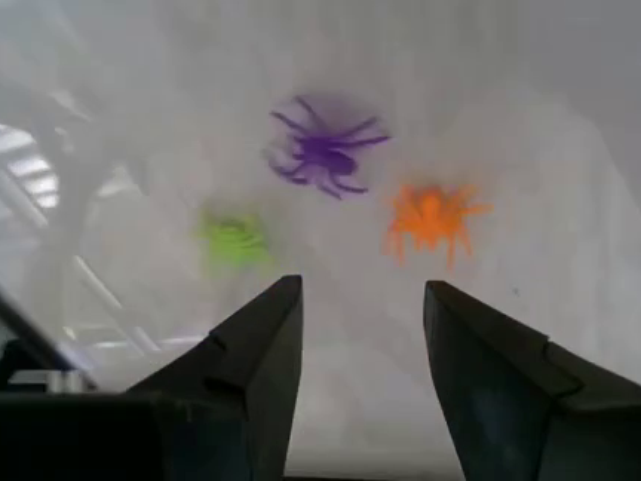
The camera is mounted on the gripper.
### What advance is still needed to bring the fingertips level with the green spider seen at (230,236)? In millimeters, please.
That'd be 69 mm.

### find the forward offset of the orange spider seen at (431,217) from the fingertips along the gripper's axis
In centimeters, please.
Estimated 5.1 cm.

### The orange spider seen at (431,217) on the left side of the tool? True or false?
False

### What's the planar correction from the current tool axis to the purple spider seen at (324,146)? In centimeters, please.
Shift 1.1 cm to the left and 2.3 cm up.

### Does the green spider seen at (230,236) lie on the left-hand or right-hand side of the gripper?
I'm going with left.

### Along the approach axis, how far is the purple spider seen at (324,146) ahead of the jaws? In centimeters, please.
About 5.0 cm.

